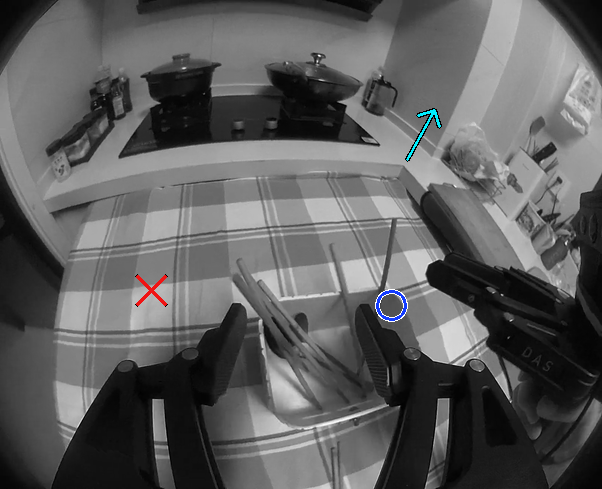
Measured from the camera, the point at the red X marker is thirty-two centimetres away.
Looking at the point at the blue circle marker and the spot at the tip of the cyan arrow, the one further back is the spot at the tip of the cyan arrow.
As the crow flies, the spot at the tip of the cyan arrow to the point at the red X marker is ninety-nine centimetres.
